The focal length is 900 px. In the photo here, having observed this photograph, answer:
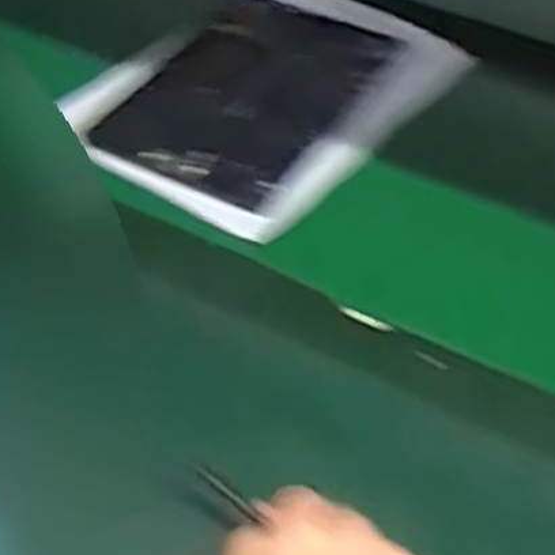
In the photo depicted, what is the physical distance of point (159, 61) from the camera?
71.0 cm

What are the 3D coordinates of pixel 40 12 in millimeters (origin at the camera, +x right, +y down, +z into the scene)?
(-231, -258, 875)

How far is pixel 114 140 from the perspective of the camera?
2.125 feet

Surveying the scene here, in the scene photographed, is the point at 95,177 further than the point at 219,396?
Yes

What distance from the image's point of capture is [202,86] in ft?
2.256

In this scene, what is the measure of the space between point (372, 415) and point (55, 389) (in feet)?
0.570

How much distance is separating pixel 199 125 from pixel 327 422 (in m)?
0.271

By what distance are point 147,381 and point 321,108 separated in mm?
283

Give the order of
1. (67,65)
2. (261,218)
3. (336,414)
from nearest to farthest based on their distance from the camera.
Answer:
(336,414)
(261,218)
(67,65)

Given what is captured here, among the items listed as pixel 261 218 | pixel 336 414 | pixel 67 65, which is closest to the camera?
pixel 336 414

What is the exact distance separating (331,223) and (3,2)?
49.8cm

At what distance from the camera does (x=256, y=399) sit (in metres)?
0.493

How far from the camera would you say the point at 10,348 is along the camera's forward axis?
1.625 feet

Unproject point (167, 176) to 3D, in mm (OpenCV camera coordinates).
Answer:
(-75, -69, 615)

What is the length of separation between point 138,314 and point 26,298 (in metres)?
0.066

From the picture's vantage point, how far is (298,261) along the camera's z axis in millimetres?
586

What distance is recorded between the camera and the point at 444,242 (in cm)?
58.6

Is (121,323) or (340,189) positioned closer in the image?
(121,323)

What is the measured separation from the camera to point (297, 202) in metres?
0.612

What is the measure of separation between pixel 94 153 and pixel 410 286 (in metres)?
0.233

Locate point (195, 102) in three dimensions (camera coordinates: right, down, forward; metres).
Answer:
(-0.062, -0.131, 0.674)

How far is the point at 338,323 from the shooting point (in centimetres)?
52.1
